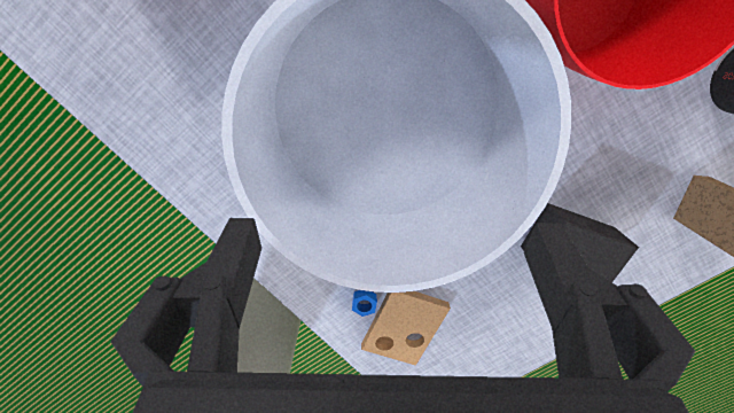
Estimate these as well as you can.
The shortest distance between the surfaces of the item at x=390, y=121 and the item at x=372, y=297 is 6.3 cm.
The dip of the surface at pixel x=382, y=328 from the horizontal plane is 0°.
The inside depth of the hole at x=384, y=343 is 0.7 cm.
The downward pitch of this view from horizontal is 65°.
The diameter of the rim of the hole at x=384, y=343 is 1.6 cm.
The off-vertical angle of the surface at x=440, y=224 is 3°.
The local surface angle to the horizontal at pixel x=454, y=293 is 0°.
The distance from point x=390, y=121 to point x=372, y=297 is 14.2 cm.
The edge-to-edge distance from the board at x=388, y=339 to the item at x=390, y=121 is 5.9 cm.
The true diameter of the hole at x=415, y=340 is 1.6 cm.
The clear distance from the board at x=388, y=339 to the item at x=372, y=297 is 0.5 cm.
